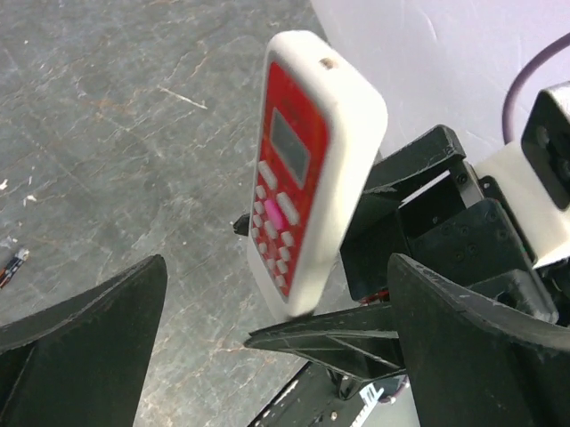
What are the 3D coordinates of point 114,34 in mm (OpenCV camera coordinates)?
(-202, -212, 450)

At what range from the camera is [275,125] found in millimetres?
125

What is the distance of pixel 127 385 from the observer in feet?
0.357

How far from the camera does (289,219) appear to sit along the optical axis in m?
0.138

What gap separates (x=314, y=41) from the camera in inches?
4.43

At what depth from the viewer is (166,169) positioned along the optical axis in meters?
0.454

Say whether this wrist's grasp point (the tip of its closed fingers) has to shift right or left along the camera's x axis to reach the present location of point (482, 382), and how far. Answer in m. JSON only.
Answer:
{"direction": "right", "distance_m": 0.045}

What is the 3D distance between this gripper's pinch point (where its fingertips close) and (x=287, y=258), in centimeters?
0.6

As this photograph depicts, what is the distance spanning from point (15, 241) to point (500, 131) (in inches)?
27.50

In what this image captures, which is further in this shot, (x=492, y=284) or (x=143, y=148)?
(x=143, y=148)

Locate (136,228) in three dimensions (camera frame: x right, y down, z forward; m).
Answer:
(-0.161, 0.016, 0.415)

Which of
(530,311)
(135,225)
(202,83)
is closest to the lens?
(530,311)

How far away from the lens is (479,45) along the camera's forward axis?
61.9 centimetres

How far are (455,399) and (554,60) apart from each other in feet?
2.138

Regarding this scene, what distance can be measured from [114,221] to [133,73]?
7.23 inches

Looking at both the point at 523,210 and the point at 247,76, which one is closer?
the point at 523,210

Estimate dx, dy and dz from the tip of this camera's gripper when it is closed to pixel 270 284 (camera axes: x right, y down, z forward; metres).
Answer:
(-0.003, 0.014, 0.031)

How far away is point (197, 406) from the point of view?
16.28 inches

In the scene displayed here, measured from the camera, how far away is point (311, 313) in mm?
180

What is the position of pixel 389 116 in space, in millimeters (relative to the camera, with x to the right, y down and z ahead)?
(205, -191, 757)

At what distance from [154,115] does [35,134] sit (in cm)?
13.2

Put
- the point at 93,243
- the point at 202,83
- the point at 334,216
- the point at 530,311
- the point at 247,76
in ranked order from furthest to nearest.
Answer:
the point at 247,76, the point at 202,83, the point at 93,243, the point at 530,311, the point at 334,216

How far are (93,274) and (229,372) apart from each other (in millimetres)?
189

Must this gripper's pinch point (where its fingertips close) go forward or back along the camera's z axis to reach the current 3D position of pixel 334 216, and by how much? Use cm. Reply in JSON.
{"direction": "back", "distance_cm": 2.8}

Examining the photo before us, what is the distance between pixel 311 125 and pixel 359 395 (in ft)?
1.831

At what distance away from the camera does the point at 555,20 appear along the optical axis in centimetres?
54.9
